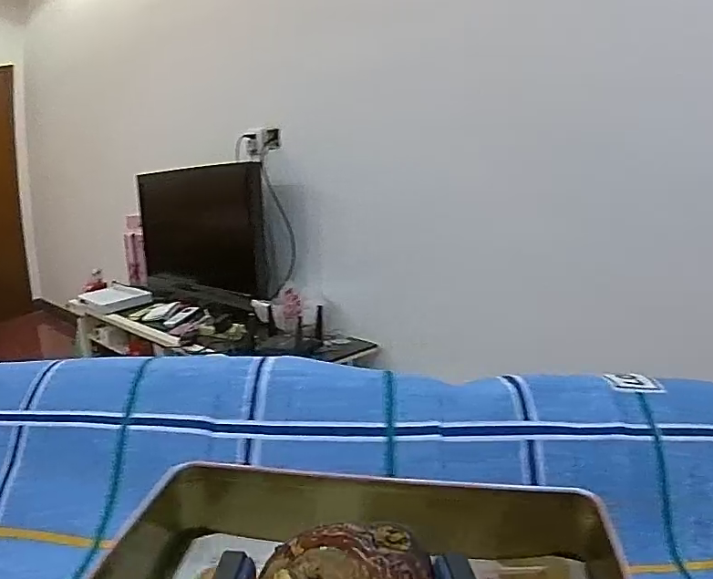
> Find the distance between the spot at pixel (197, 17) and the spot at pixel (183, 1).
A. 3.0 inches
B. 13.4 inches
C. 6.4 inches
C. 6.4 inches
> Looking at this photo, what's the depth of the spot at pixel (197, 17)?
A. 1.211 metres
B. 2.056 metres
B. 2.056 metres
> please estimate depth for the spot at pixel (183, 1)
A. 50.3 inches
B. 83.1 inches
B. 83.1 inches
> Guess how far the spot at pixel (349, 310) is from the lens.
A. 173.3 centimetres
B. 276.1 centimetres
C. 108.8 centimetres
A. 173.3 centimetres
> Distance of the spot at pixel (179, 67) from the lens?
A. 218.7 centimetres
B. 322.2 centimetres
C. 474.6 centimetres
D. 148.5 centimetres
A. 218.7 centimetres
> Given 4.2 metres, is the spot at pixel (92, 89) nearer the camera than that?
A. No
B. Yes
B. Yes
